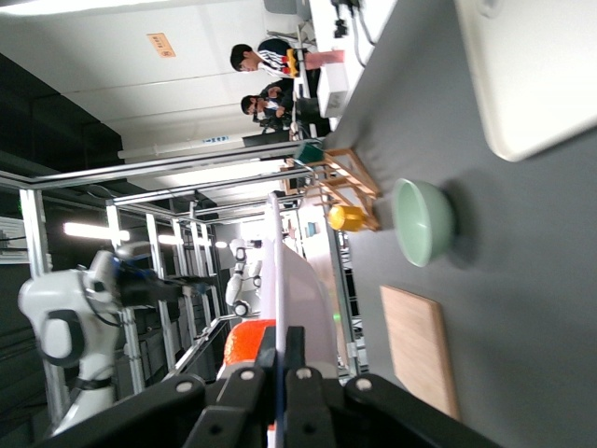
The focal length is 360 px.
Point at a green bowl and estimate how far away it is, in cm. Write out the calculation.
Location: (423, 203)
Opposite edges: (423, 181), (423, 265)
Size in the image = 265 - 181 = 84 px
Actual size ~ 12.3 cm
Distance = focal length * actual size / size in the image = 360 * 12.3 / 84 = 52.7 cm
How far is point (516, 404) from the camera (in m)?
0.44
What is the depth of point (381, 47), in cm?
71.9
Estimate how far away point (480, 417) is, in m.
0.54
